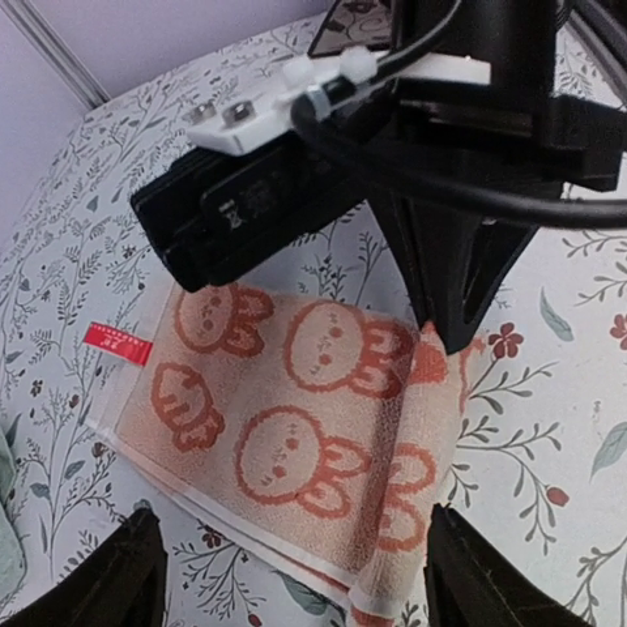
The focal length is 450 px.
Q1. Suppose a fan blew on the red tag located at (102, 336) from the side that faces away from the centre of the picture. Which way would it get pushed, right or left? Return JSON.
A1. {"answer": "right"}

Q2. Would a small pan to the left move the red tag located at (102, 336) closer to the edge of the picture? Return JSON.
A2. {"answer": "no"}

